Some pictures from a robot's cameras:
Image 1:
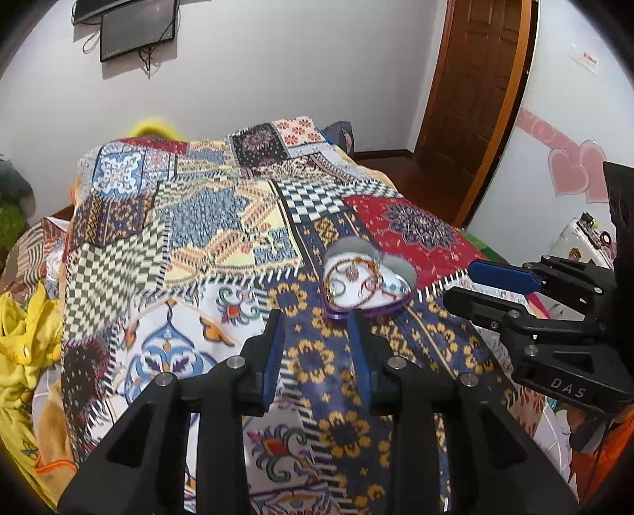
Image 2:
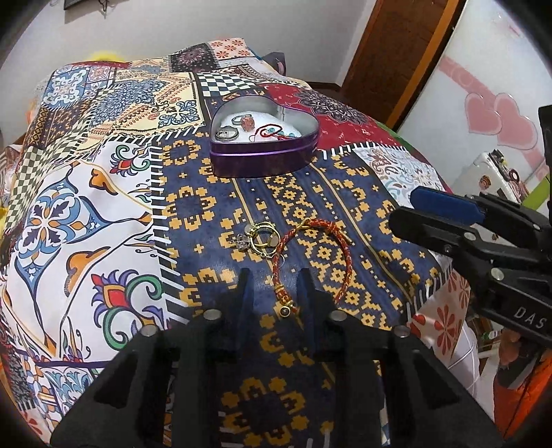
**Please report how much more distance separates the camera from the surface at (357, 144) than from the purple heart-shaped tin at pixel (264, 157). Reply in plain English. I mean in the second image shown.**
The extra depth of the surface at (357, 144) over the purple heart-shaped tin at pixel (264, 157) is 2.1 inches.

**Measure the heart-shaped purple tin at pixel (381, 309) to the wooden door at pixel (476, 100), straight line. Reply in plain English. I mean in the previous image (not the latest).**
The distance of the heart-shaped purple tin at pixel (381, 309) from the wooden door at pixel (476, 100) is about 73.9 inches.

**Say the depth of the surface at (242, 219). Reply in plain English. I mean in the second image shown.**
The z-distance from the camera to the surface at (242, 219) is 5.9 inches.

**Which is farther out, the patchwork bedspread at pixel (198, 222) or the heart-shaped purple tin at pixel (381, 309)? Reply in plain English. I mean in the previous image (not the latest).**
From the camera's viewpoint, the farther of the patchwork bedspread at pixel (198, 222) and the heart-shaped purple tin at pixel (381, 309) is the patchwork bedspread.

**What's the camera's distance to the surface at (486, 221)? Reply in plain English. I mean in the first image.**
The estimated depth of the surface at (486, 221) from the camera is 40.5 inches.

